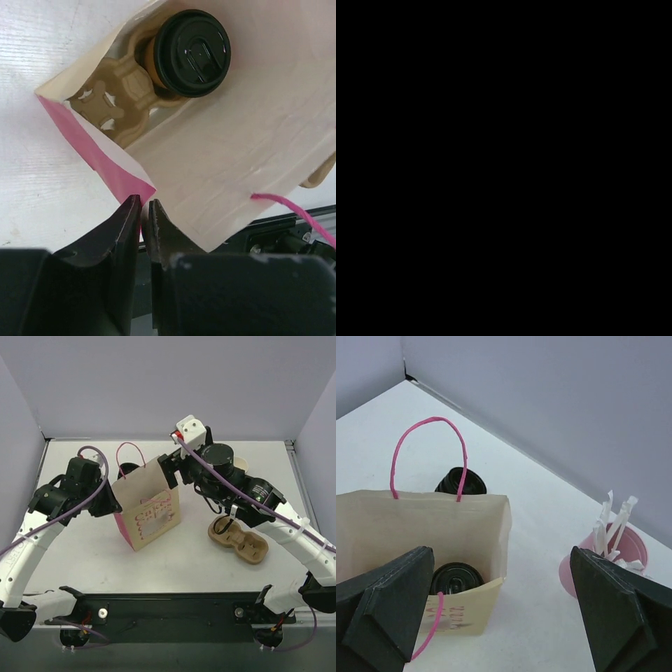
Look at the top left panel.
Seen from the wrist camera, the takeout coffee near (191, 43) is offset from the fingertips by 4.1 cm to the right.
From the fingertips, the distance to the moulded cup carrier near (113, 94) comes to 21.1 cm.
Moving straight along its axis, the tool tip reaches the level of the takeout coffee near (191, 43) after 19.4 cm.
